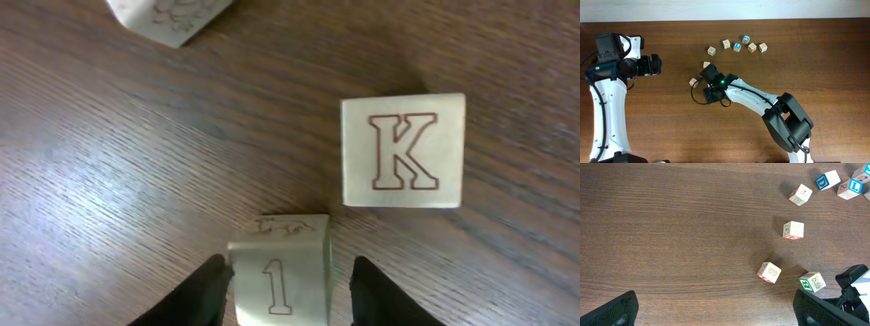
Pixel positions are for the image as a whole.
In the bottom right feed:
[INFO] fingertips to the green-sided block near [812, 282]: 295 mm
